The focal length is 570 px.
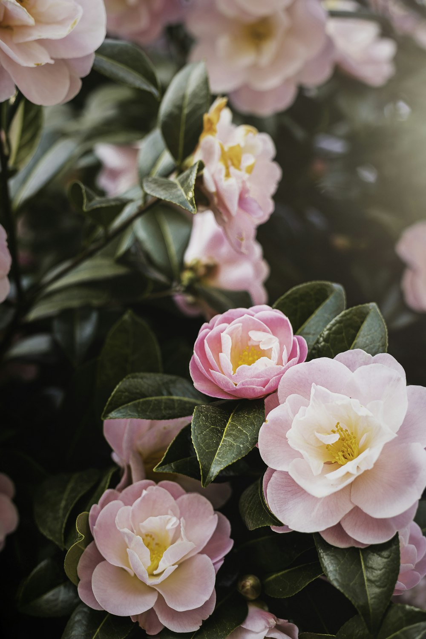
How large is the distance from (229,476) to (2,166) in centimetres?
38

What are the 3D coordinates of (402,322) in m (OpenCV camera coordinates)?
(0.32, 0.00, 0.96)

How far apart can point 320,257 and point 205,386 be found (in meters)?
0.65

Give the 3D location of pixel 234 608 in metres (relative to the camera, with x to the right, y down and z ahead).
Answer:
(0.02, 0.23, 0.45)

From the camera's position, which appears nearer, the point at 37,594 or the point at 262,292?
the point at 37,594

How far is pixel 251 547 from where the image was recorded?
1.59 feet

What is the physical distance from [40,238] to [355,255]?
577 mm

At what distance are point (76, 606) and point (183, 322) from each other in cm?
44

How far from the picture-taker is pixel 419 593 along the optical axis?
81 cm

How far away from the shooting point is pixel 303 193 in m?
1.09

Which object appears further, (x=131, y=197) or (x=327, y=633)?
(x=131, y=197)

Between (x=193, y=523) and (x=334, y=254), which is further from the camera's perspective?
(x=334, y=254)

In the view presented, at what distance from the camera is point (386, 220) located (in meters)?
1.04

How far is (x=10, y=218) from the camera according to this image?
618 millimetres

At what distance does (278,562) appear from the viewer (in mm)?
451

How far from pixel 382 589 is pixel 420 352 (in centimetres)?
62

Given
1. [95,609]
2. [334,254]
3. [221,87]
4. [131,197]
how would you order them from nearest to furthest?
[95,609] < [131,197] < [221,87] < [334,254]

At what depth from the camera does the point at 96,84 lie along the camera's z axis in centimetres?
111

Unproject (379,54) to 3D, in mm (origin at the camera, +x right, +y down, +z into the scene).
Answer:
(312, -497, 1065)

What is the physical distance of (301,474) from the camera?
388 millimetres

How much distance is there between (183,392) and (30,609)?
222 mm

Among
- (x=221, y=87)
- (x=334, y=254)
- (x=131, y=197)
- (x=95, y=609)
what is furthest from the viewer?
(x=334, y=254)

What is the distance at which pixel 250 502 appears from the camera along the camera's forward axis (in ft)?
1.44
